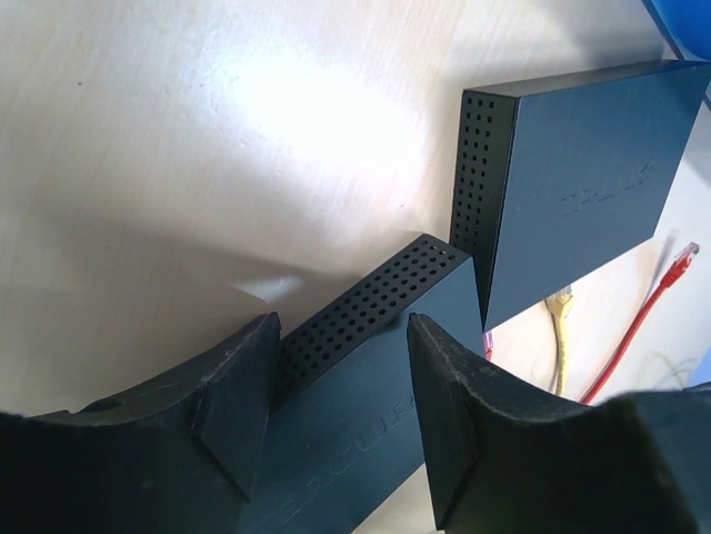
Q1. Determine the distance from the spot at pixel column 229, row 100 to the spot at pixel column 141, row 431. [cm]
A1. approx. 8.5 centimetres

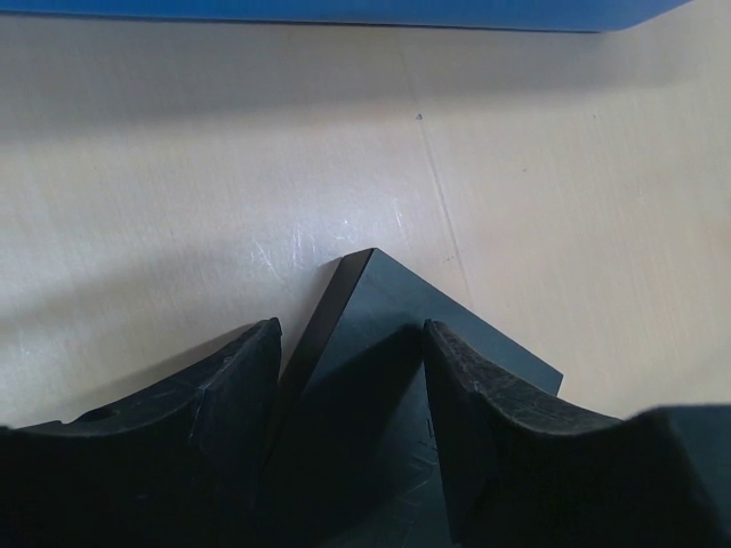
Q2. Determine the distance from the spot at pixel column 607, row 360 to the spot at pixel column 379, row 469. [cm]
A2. approx. 14.9 centimetres

